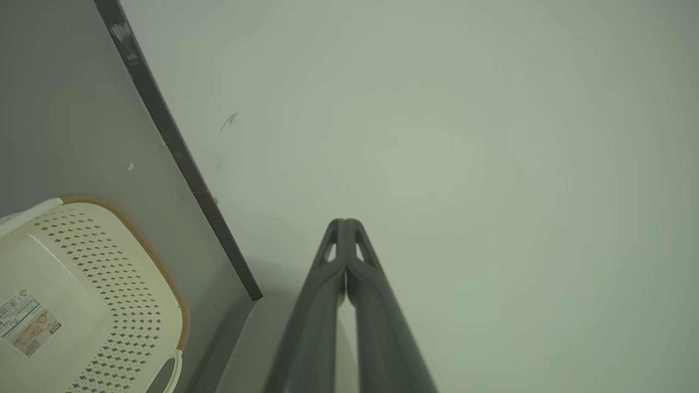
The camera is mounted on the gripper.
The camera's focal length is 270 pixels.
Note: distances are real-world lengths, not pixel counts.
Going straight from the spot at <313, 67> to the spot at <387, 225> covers 37.9cm.
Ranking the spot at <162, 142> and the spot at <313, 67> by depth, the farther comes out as the spot at <162, 142>.
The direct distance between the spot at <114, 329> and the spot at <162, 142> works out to 36.5cm.
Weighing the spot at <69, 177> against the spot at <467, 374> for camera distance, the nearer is the spot at <69, 177>.
